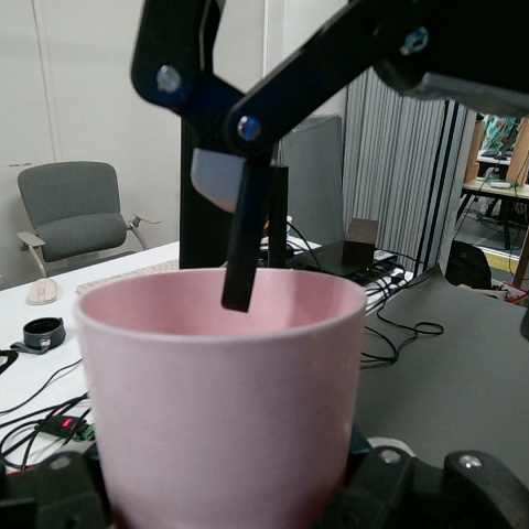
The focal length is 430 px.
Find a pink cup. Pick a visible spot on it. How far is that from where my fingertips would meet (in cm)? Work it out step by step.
Where the fingertips would meet: at (240, 430), depth: about 16.4 cm
Pink cup: at (223, 407), depth: about 7.5 cm
Forward = object depth - fingertip depth = 7.5 - 16.4 = -8.9 cm
Right of the fingertips: about 0.3 cm
Down from the fingertips: about -3.8 cm
Total distance = sqrt(forward^2 + right^2 + down^2) = sqrt((-8.9)^2 + 0.3^2 + (-3.8)^2) = 9.7 cm
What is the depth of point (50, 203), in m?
1.952
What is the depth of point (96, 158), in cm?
222.8
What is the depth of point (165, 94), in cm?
11.3
